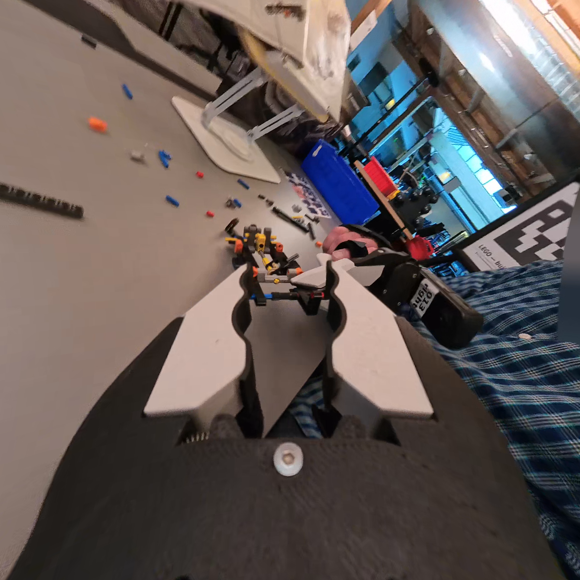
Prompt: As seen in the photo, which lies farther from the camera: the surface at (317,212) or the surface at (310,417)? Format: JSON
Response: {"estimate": "surface at (317,212)"}

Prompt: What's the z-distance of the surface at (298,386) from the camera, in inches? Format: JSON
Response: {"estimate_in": 11.2}

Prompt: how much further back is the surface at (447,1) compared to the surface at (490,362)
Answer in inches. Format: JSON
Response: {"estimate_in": 119.9}

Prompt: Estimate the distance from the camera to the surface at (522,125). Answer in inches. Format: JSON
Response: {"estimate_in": 129.3}

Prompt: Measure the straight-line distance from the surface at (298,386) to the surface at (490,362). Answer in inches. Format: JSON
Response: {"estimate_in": 8.4}

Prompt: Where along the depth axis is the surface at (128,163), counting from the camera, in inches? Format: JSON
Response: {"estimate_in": 11.0}

